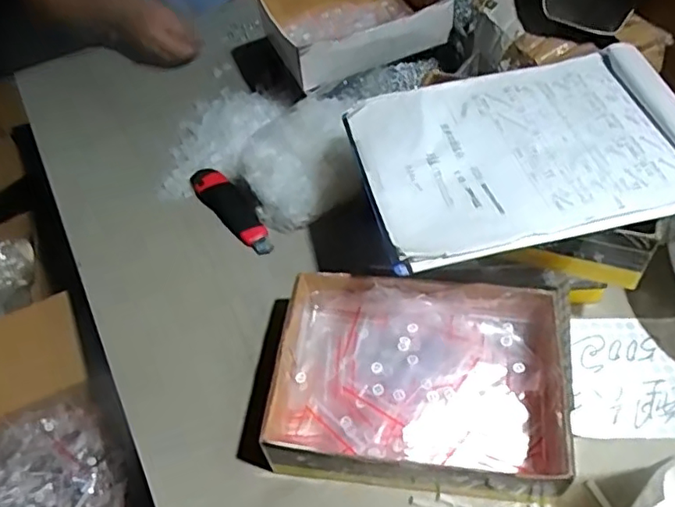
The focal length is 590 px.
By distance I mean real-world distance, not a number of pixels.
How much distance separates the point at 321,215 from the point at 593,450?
378mm

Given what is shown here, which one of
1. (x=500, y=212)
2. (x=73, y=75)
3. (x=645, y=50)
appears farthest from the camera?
(x=73, y=75)

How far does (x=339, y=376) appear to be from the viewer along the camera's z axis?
55.2 centimetres

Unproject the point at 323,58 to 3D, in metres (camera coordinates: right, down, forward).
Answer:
(-0.017, -0.242, 0.733)

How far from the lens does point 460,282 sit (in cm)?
57.7

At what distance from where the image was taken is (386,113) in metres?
0.59

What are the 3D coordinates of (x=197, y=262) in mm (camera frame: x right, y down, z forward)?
(-178, 11, 758)

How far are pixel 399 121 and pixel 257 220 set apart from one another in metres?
0.23

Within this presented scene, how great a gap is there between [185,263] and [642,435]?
1.781 ft

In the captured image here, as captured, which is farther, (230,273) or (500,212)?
(230,273)

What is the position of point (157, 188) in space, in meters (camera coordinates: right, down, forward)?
(-0.230, -0.083, 0.759)

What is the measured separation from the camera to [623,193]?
1.627 ft

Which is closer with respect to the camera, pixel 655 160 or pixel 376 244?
pixel 655 160

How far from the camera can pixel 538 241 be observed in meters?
0.48

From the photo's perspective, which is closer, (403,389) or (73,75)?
(403,389)

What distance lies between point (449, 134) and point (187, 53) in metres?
0.52

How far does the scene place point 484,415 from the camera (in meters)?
0.52

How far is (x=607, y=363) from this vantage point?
1.912 feet

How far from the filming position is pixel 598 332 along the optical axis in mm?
603

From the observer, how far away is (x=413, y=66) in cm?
80.9

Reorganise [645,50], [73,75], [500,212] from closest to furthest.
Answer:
1. [500,212]
2. [645,50]
3. [73,75]

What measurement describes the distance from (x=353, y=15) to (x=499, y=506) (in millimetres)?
669

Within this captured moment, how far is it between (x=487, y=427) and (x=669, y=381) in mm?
196
